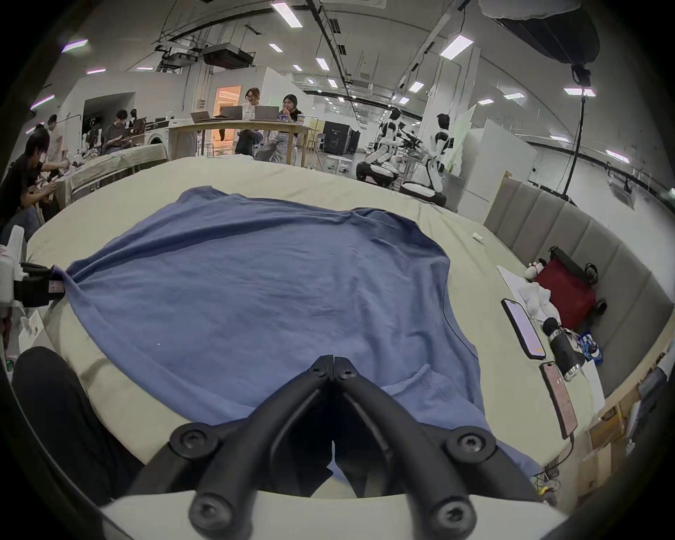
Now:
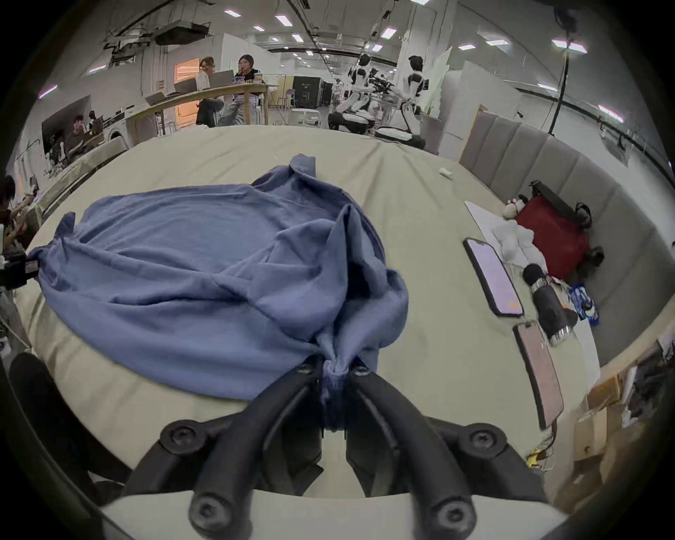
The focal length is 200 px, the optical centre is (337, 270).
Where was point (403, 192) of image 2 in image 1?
[454, 257]
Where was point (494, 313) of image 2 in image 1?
[527, 355]
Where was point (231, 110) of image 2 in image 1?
[271, 146]
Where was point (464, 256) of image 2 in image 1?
[503, 313]
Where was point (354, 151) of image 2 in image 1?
[405, 212]
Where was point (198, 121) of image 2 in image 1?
[237, 150]
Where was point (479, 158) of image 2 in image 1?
[503, 222]
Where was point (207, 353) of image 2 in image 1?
hidden
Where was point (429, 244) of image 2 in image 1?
[481, 303]
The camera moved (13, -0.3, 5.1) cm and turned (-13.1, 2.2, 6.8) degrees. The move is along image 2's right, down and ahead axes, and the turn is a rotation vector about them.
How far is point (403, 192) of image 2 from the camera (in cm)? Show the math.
In image 1: (454, 257)
Lens distortion: too large to triangulate
Depth by eye ≈ 39.9 cm
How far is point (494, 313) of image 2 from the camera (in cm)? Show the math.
In image 1: (527, 355)
Lens distortion: too large to triangulate
Depth by eye ≈ 21.5 cm
